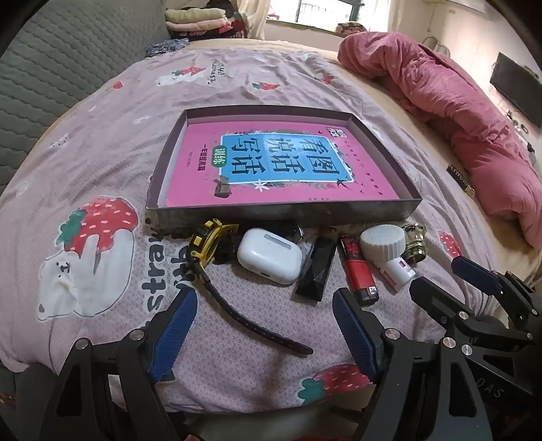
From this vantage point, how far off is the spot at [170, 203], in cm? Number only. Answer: 20.7
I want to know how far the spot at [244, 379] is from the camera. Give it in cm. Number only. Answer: 13.5
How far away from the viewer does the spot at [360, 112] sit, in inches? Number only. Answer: 18.2
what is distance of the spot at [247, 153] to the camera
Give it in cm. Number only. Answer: 27.5
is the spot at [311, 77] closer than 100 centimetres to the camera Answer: Yes
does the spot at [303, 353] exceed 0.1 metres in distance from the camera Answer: Yes
